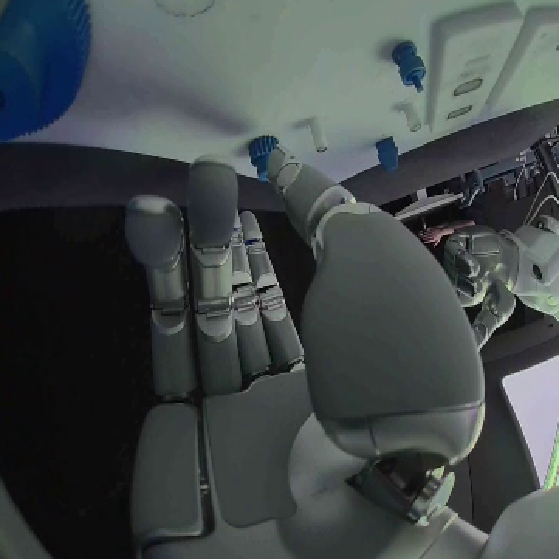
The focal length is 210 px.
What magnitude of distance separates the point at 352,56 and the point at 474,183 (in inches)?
56.00

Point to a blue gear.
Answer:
(28,41)

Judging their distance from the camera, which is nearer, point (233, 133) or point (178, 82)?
point (178, 82)

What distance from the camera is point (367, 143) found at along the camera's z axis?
17.2 centimetres

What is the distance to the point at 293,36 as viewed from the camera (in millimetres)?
62

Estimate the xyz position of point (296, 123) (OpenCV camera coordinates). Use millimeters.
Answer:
(10, -85, 125)

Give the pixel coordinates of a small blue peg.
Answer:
(264, 155)

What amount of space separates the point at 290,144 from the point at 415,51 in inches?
4.15

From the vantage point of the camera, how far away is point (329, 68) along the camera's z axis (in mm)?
82

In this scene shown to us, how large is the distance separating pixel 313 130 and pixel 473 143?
28.7 centimetres

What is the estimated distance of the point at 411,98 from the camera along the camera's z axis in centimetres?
10.8

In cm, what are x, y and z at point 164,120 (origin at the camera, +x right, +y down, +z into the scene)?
(-6.3, -6.5, 8.9)

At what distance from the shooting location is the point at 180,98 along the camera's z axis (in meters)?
0.079

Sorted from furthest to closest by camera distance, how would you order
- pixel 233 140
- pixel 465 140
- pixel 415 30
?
1. pixel 465 140
2. pixel 233 140
3. pixel 415 30

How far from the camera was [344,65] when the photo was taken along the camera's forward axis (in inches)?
3.16

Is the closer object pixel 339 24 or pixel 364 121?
pixel 339 24

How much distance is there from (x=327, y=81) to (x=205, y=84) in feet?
0.212

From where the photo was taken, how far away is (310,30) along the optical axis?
0.196ft

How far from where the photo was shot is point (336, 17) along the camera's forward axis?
0.054m
